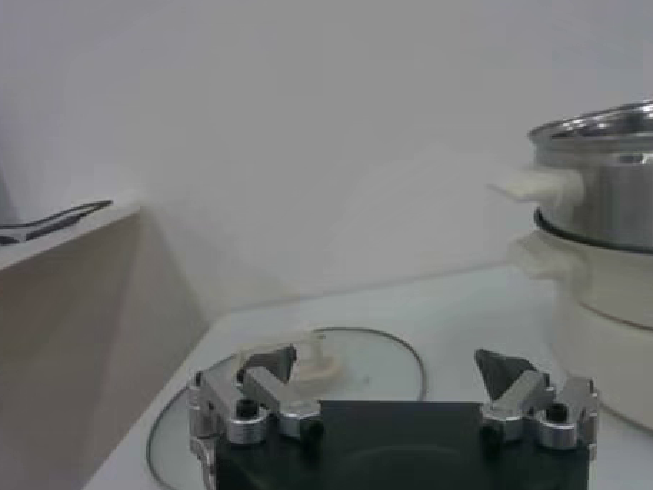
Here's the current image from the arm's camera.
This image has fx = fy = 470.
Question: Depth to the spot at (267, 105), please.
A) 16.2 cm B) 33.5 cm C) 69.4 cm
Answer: C

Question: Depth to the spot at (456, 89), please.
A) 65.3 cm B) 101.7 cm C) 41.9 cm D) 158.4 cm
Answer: A

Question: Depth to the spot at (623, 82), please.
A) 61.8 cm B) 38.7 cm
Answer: A

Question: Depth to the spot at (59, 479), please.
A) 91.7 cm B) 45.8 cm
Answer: A

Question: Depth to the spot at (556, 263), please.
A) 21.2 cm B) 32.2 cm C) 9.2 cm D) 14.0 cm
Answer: B

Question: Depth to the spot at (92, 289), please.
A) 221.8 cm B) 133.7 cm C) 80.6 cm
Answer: C

